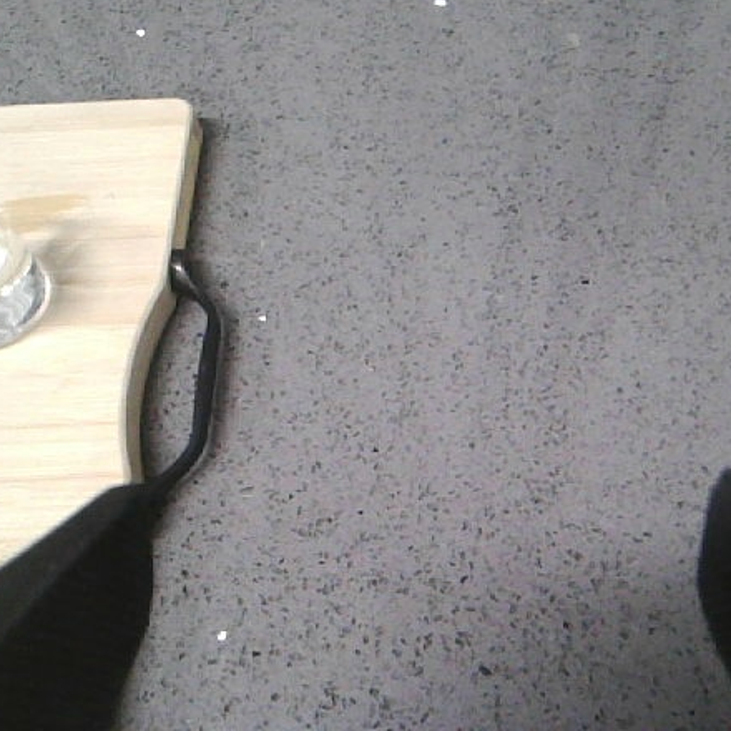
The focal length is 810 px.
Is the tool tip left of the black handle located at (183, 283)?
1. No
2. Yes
1
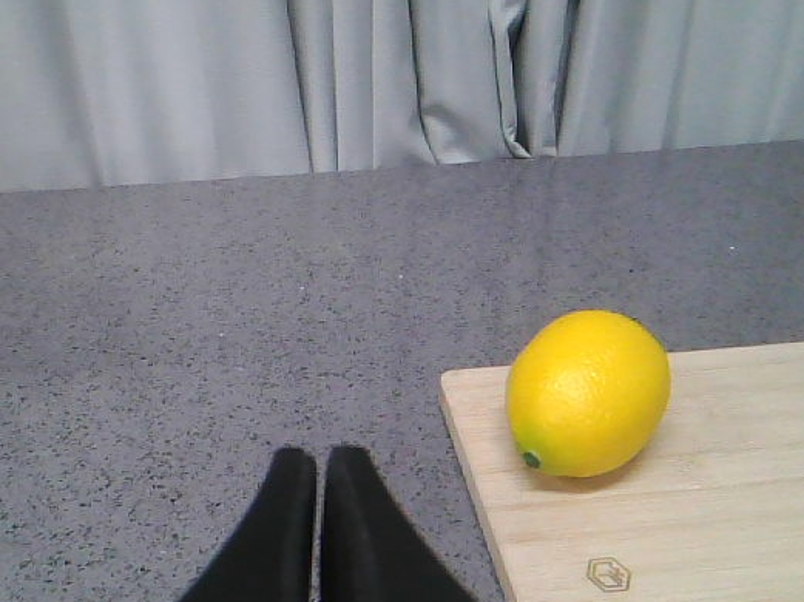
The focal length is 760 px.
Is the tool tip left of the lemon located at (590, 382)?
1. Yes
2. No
1
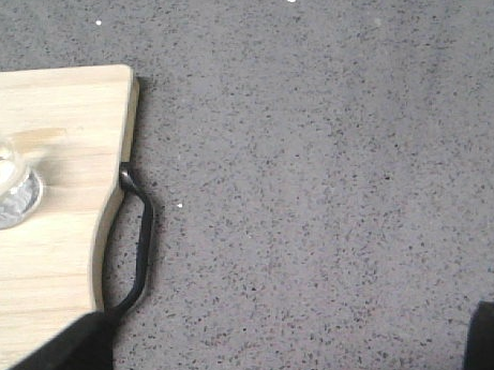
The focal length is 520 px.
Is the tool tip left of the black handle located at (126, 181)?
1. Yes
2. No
2
